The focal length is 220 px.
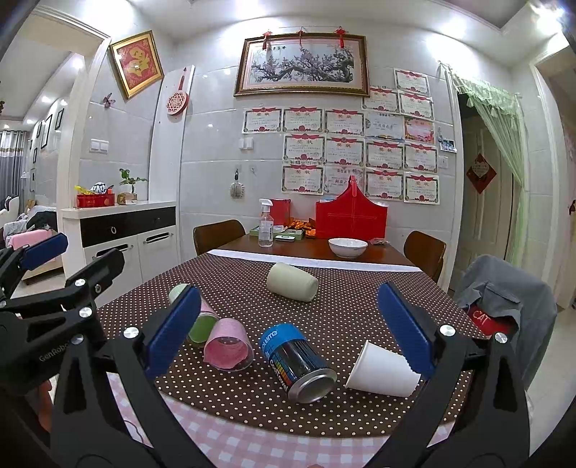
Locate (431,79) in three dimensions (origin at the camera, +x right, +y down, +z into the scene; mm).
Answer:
(1077, -1092, 1168)

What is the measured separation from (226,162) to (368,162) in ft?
3.22

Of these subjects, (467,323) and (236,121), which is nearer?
(467,323)

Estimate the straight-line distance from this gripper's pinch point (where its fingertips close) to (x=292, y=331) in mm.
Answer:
199

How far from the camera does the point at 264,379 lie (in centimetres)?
25.5

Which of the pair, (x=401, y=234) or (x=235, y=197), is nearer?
(x=401, y=234)

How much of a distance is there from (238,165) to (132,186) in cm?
76.0

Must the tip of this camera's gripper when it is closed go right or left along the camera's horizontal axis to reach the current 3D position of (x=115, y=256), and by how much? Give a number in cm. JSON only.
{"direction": "left", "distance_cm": 11.8}

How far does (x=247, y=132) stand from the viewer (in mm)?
1468

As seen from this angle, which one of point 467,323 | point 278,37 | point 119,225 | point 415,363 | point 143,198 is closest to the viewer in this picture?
point 415,363

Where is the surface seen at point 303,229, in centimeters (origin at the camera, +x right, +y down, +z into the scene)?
(8.4, 4.1, 134.7)

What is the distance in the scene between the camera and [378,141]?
4.351 feet

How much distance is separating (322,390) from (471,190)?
2528 mm

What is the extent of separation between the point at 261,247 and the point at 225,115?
1089 mm

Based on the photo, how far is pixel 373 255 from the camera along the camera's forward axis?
36.05 inches

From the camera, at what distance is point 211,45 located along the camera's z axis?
141.0cm

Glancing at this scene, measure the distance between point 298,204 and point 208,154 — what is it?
2.529 ft

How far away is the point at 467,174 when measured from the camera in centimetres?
181.0

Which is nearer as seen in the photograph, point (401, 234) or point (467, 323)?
point (467, 323)

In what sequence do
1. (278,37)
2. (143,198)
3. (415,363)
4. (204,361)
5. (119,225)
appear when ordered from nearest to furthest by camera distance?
(415,363), (204,361), (119,225), (278,37), (143,198)

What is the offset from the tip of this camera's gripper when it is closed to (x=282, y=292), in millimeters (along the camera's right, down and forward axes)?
(-19, 129, 379)

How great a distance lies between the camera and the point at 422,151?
1275 mm

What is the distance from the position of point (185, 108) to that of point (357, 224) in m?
1.57

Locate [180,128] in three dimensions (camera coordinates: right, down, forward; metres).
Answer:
(-0.878, -0.757, 1.521)

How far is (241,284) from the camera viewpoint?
582 mm

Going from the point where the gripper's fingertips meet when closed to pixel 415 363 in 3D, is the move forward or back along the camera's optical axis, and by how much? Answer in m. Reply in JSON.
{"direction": "back", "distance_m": 0.064}

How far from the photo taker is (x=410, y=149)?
1.29 metres
